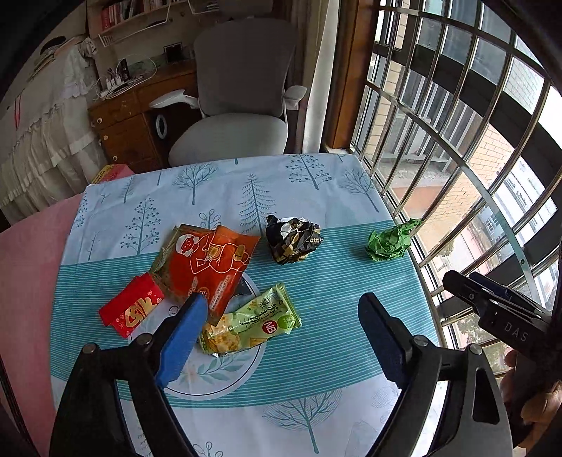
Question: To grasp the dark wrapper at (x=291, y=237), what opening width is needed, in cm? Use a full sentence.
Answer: For the dark wrapper at (x=291, y=237), the width is 6.7 cm.

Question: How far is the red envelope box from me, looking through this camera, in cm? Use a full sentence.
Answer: The distance between the lens and the red envelope box is 23.4 cm.

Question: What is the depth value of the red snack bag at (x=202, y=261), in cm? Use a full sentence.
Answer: Looking through the camera, the red snack bag at (x=202, y=261) is about 25.4 cm away.

